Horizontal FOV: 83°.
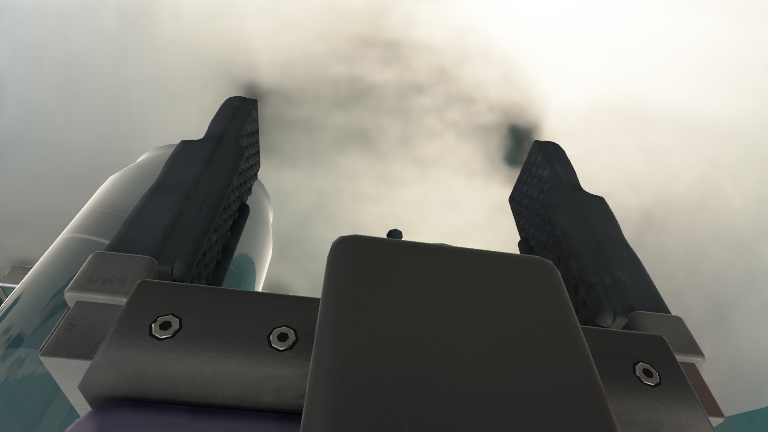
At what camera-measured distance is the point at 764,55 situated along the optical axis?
0.465 feet

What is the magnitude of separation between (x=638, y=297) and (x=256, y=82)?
13.2cm

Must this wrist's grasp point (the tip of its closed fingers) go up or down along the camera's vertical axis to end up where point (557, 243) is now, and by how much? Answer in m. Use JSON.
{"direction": "down", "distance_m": 0.031}

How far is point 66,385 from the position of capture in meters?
0.076

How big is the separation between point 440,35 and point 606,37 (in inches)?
2.09

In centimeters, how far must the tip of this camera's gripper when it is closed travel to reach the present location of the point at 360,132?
1.7

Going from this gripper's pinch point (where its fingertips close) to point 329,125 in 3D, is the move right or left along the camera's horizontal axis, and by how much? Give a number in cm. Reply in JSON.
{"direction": "left", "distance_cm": 2.4}

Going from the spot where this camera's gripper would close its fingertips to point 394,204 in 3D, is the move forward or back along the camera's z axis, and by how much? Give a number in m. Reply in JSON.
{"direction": "forward", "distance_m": 0.030}

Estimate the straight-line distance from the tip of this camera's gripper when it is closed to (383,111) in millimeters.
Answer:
16

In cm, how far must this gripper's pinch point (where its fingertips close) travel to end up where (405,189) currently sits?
2.8

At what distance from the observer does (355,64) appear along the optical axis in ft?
0.480

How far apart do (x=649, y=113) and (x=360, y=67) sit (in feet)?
0.344

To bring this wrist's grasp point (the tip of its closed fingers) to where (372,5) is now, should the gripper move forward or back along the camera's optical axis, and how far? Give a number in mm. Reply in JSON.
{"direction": "back", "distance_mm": 23}

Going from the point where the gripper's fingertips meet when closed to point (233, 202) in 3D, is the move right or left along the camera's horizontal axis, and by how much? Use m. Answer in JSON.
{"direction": "left", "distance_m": 0.048}

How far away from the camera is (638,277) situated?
4.14 inches

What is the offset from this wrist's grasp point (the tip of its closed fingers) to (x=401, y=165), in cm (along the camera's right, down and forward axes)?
(0.4, 0.3, 1.7)

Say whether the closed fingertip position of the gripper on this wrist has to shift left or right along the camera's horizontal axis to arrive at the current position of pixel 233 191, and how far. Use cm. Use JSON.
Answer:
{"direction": "left", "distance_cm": 4.7}

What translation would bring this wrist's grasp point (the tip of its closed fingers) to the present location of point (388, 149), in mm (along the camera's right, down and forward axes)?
(-2, -3, 12)

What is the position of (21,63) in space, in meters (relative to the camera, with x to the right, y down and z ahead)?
(-0.124, -0.052, 0.148)

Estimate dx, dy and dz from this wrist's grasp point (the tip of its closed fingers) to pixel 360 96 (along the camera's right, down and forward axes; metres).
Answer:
(-0.012, -0.020, -0.003)
